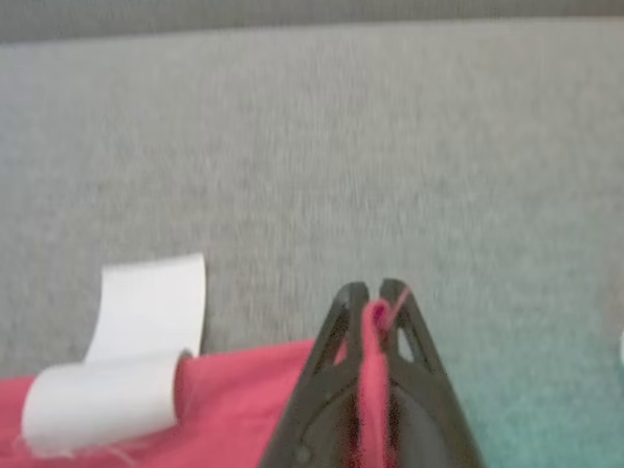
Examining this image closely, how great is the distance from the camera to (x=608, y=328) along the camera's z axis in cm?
11.5

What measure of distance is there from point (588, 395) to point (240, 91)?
0.466ft

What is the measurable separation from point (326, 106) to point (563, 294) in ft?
0.32

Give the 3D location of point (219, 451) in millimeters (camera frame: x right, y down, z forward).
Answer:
(-17, 41, 97)

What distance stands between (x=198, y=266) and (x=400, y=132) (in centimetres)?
7.5

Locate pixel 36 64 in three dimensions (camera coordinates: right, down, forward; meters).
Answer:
(-0.102, -0.063, 0.205)

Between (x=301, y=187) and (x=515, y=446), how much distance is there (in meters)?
0.09

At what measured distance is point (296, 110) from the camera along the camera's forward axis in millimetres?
174

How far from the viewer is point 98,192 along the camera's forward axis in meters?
0.16

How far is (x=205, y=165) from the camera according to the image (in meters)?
0.16

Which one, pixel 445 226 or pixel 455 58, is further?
pixel 455 58

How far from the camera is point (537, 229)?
13.4 cm

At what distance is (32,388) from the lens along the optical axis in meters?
0.10

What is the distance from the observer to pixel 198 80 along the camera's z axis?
190 millimetres

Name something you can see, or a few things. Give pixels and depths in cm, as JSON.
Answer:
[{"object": "white tag", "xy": [114, 382], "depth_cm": 9.9}]

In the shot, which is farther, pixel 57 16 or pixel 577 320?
pixel 57 16

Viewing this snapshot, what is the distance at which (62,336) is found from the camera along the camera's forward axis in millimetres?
127
